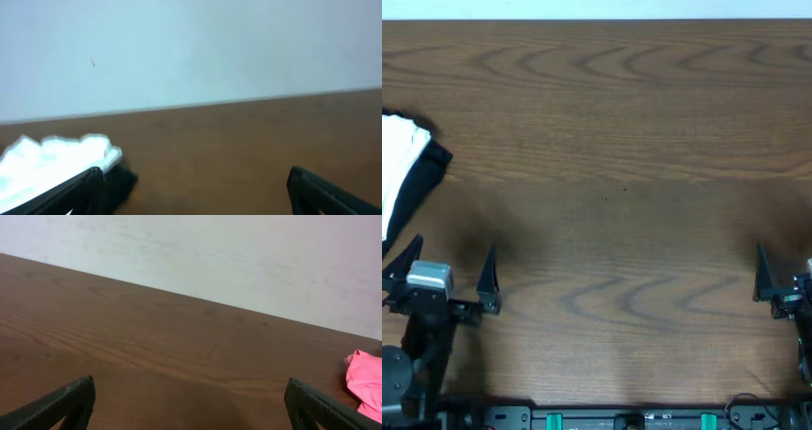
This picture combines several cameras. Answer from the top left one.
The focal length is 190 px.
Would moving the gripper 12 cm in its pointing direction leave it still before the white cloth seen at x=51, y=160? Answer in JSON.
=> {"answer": true}
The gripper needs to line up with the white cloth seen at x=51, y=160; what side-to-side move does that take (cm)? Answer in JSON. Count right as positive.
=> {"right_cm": -23.3}
